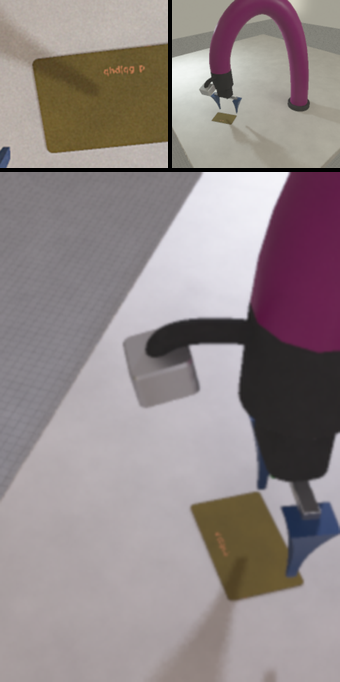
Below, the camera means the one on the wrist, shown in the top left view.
A straight line from the spot at pixel (x=44, y=44) to the card seen at (x=121, y=97) would be 4.8 centimetres long.
In this image, the depth of the card seen at (x=121, y=97) is roughly 17.1 centimetres.
The z-distance from the camera to the spot at pixel (x=116, y=144) is 18.0 centimetres.
Straight-line distance, the spot at pixel (x=116, y=144) to the spot at pixel (x=155, y=144): 2.1 centimetres.
Looking through the camera, the spot at pixel (x=55, y=80) is about 17.0 centimetres away.
The distance between the lens and the spot at pixel (x=133, y=64) is 16.5 centimetres.
The distance between the lens and the spot at pixel (x=90, y=64) is 16.7 centimetres.
